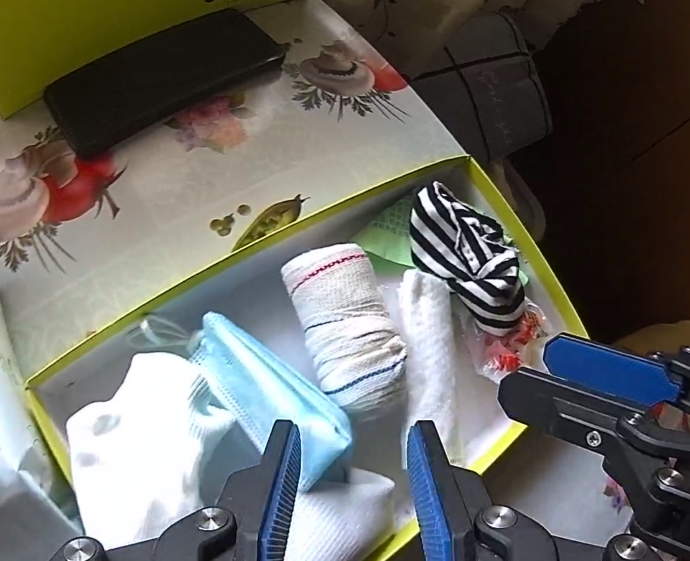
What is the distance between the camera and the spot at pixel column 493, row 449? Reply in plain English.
The depth is 213mm.
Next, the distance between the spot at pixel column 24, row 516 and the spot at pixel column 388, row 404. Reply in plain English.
Roughly 162mm in a straight line.
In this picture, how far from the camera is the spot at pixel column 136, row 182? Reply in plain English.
It's about 233mm away.
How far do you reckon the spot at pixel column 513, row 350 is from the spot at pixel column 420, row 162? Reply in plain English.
The distance is about 145mm.
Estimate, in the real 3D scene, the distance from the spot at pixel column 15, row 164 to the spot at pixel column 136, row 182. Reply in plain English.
About 87mm, straight-line.
